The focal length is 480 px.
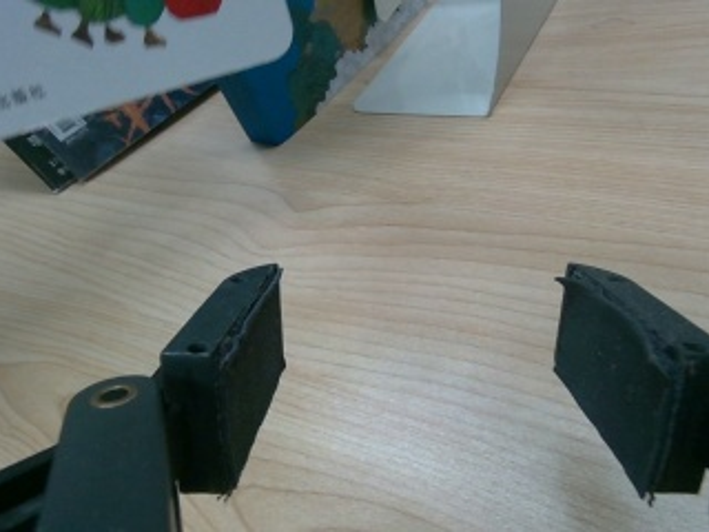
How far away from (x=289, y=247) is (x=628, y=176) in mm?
142

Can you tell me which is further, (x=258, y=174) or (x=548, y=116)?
(x=258, y=174)

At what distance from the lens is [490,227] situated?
0.609 feet

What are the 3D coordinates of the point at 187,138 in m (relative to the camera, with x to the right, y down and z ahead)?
(-0.110, -0.084, 0.323)

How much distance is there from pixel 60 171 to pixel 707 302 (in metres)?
0.363

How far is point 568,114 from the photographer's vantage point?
0.213m

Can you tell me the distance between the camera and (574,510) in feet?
0.385

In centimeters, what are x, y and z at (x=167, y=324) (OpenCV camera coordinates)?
(-8.0, 2.5, 21.1)

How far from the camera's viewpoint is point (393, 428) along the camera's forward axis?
14.7 centimetres

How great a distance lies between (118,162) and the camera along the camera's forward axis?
33.3cm

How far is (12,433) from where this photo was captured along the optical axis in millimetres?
201

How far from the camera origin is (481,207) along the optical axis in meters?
0.194

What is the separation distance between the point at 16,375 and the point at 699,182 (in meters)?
0.293

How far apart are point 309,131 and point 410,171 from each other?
0.082 metres

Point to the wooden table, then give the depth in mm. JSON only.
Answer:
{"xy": [530, 167], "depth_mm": 200}

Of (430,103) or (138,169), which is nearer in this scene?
(430,103)

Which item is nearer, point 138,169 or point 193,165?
point 193,165

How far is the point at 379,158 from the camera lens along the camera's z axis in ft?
0.782
